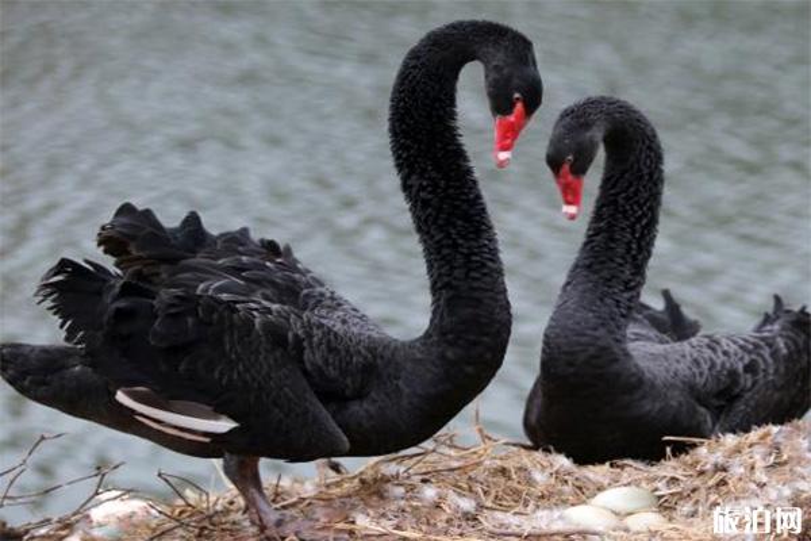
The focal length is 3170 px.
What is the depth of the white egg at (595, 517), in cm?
661.7
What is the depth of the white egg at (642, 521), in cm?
663.3
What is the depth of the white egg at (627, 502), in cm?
689.8
